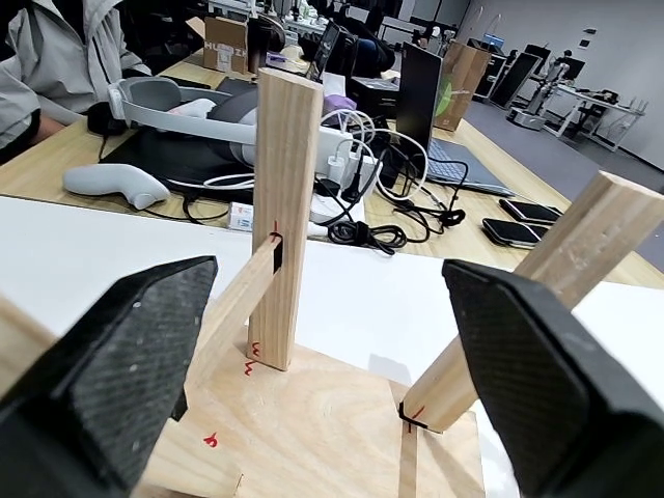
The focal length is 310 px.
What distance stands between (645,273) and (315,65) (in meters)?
0.90

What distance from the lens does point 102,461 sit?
2.09 inches

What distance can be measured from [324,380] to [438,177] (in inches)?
25.27

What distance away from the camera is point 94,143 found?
21.13 inches

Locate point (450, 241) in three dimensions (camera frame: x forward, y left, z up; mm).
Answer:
(569, -219, 30)

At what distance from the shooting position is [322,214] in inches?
19.15

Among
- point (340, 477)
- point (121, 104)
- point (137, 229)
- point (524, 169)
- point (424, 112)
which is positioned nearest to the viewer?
point (340, 477)

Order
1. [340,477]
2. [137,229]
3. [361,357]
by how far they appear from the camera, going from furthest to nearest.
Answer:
[137,229] → [361,357] → [340,477]

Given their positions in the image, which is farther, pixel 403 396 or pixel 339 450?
pixel 403 396

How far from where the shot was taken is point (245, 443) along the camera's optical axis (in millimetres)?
218

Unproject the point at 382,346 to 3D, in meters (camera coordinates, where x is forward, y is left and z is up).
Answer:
(0.337, -0.056, -0.095)

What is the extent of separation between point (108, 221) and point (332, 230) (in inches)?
11.29

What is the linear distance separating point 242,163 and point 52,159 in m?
0.28

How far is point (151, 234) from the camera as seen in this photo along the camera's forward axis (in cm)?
38.8

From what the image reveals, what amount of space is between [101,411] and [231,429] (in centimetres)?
19.8

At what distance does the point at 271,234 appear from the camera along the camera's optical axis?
21.0 cm

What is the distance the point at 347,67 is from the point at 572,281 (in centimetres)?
102.6

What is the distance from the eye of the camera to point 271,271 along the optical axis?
0.660 feet

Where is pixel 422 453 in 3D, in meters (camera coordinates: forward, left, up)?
(0.239, -0.070, -0.149)

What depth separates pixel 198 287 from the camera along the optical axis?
8.5 cm

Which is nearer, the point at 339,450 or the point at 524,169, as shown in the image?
the point at 339,450

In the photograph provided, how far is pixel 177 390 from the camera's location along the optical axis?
0.250 ft

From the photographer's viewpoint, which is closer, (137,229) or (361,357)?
(361,357)
